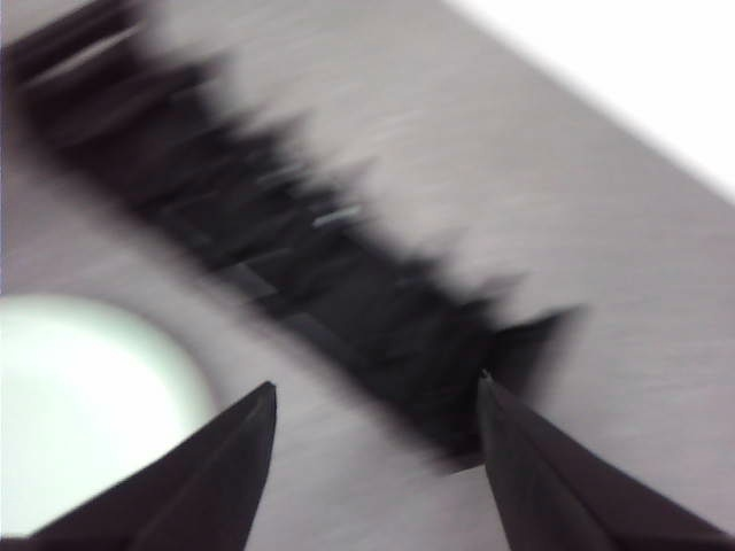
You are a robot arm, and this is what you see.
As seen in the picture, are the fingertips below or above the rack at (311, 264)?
below

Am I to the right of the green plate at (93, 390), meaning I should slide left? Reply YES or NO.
YES

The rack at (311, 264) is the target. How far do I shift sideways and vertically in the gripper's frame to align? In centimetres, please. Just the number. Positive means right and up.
-4.9, -6.1

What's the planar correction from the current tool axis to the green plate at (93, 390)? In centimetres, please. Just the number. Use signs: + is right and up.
-17.7, -11.3

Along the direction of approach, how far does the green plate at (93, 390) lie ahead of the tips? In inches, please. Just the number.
6.8

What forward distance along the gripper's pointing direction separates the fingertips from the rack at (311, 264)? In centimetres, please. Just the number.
25.8

